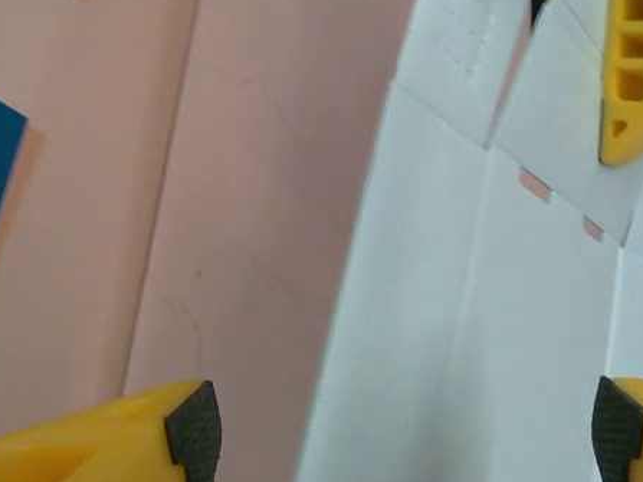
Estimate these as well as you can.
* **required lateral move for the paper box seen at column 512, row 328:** right
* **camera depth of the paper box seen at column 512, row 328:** 16.0cm
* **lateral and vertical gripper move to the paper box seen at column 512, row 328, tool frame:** right 3.1cm, down 3.1cm
